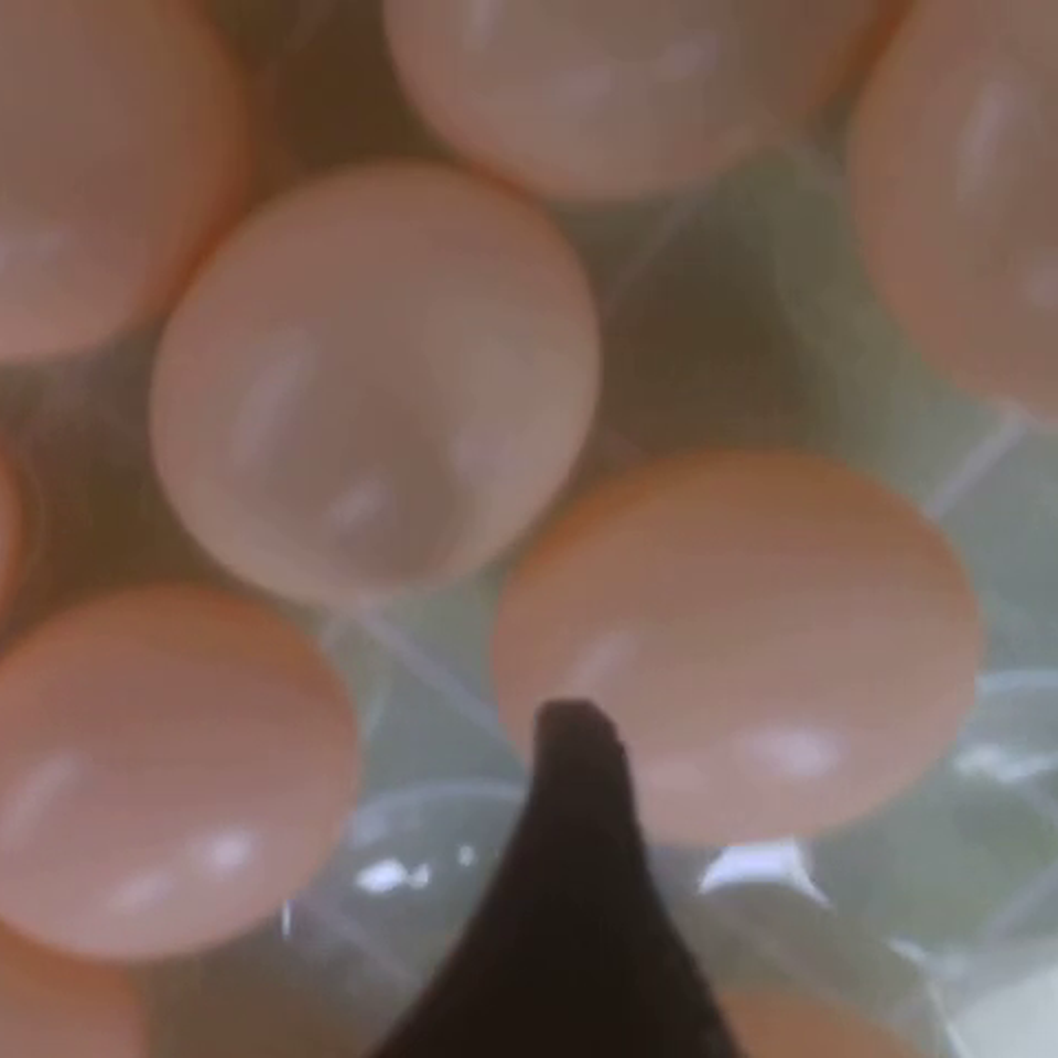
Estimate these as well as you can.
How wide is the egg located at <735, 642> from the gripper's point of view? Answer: 5.4 centimeters
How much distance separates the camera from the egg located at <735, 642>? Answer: 14.3 centimeters
